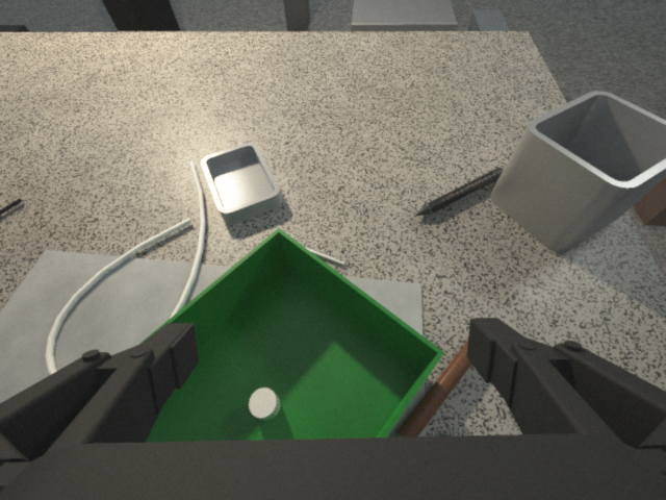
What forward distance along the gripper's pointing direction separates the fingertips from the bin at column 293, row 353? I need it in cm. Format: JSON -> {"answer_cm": 11.3}
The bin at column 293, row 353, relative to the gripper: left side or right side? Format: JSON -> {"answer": "left"}
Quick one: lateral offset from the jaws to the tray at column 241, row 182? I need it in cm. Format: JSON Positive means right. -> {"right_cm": -10.4}
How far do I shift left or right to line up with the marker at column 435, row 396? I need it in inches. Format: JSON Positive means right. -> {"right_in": 2.9}
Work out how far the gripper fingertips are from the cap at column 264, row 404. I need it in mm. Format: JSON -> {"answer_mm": 127}
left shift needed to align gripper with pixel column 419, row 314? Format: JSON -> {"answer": false}
